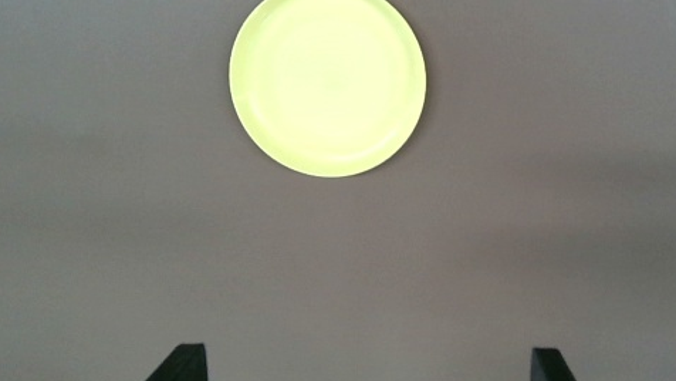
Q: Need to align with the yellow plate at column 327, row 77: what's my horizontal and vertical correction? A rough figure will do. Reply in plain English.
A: For the TCP to aim directly at the yellow plate, the required in-plane correction is 66 millimeters left and 97 millimeters up.
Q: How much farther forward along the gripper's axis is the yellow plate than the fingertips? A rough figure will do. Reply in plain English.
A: Only counting the approach direction, the yellow plate is forward of the fingertip plane by 381 millimeters.
